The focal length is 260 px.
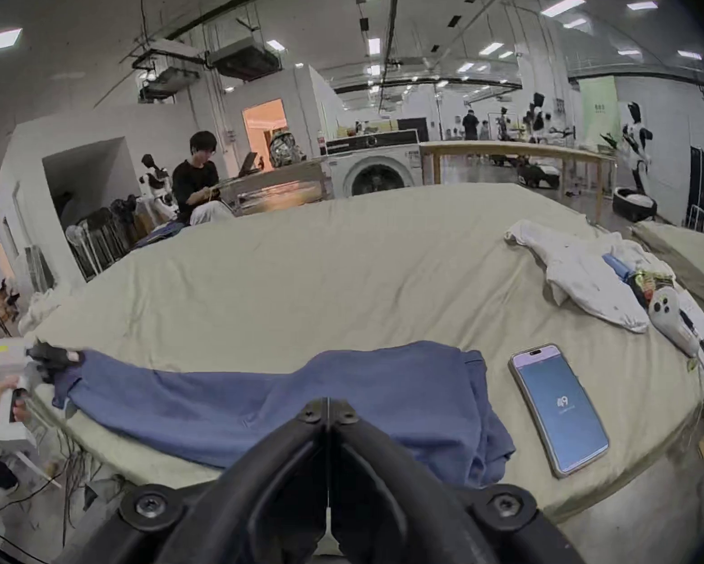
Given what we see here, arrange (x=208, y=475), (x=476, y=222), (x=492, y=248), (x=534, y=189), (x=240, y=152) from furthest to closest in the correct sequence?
(x=240, y=152) > (x=534, y=189) > (x=476, y=222) > (x=492, y=248) > (x=208, y=475)

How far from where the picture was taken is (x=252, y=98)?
5113mm

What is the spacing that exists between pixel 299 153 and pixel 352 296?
5.526 feet

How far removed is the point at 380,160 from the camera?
149.6 centimetres

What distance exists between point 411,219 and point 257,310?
0.492 m

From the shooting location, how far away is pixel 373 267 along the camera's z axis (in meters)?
0.497

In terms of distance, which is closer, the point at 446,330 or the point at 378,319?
the point at 446,330

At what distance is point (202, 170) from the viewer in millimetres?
1688

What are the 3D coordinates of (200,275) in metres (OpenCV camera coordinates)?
(-0.398, -0.019, 0.595)

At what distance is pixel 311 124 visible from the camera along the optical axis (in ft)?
18.051

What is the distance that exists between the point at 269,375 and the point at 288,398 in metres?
0.060

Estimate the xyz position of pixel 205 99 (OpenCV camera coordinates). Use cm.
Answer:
(-338.8, -446.9, 447.9)

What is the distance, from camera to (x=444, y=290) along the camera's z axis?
1.304 feet

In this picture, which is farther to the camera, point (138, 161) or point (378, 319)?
point (138, 161)

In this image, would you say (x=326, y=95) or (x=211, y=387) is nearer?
(x=211, y=387)

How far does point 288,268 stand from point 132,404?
405mm

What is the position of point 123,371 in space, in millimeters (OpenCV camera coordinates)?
(-382, 152, 298)

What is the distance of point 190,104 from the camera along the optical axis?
4.485 meters

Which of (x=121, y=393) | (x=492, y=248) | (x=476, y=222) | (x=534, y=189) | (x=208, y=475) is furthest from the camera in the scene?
(x=534, y=189)

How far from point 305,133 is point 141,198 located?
13.642ft

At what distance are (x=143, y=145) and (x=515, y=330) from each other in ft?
20.375

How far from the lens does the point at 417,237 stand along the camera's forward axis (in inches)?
23.16

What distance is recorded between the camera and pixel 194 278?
58.8 cm
